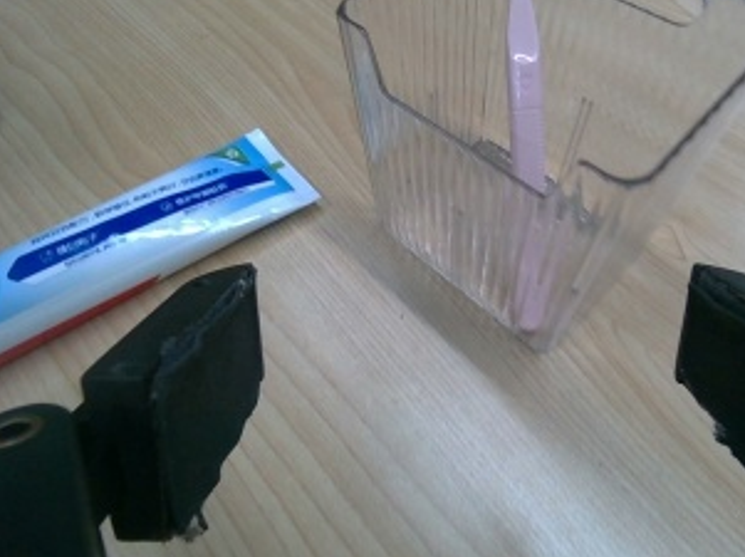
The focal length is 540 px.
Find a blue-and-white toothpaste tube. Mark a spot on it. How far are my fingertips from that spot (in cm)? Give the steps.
Where the fingertips would meet: at (464, 293), depth: about 11.2 cm
Blue-and-white toothpaste tube: at (8, 303), depth: about 20.0 cm
Forward = object depth - fingertip depth = 20.0 - 11.2 = 8.8 cm
Right of the fingertips: about -16.4 cm
Down from the fingertips: about 0.9 cm
Distance = sqrt(forward^2 + right^2 + down^2) = sqrt(8.8^2 + (-16.4)^2 + 0.9^2) = 18.6 cm
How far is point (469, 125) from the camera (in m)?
0.264
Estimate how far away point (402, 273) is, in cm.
23.7
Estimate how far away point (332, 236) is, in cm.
24.9
